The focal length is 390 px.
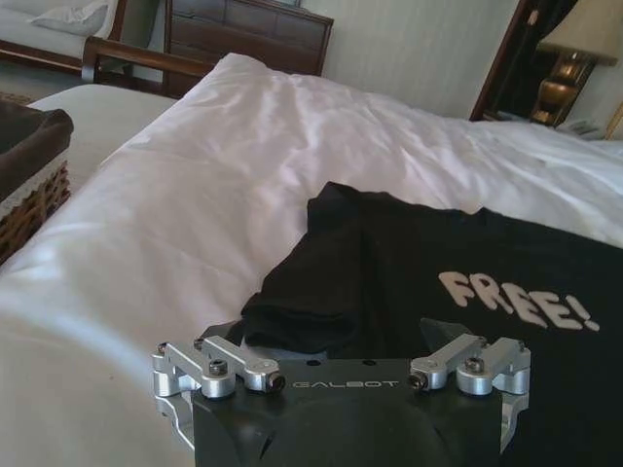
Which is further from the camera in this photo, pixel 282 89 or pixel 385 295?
pixel 282 89

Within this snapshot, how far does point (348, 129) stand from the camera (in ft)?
2.654

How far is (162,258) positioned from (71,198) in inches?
4.30

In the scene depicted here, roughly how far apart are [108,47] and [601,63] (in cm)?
257.3

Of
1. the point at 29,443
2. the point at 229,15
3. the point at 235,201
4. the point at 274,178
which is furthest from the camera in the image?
the point at 229,15

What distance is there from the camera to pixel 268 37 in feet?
8.830

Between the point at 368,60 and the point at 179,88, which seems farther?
the point at 368,60

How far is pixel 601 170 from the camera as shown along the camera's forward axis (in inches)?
39.77

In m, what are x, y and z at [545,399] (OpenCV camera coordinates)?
(0.172, 0.119, 0.280)

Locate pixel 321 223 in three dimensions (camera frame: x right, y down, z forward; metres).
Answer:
(0.010, -0.016, 0.405)

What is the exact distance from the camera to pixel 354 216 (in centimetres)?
41.1

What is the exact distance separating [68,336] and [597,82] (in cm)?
293.7

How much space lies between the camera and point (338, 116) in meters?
0.900

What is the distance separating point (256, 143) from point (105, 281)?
0.409 m

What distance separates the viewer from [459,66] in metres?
3.355

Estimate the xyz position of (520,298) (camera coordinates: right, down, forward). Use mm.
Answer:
(214, 61, 392)

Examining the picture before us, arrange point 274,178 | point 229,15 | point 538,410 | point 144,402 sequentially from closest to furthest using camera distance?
1. point 144,402
2. point 538,410
3. point 274,178
4. point 229,15

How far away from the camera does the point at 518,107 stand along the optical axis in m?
3.358

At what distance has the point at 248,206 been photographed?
0.422 m

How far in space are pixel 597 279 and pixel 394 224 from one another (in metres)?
0.256

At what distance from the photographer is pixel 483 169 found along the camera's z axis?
80.8cm

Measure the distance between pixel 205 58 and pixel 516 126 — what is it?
2.157m

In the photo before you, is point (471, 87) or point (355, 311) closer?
point (355, 311)
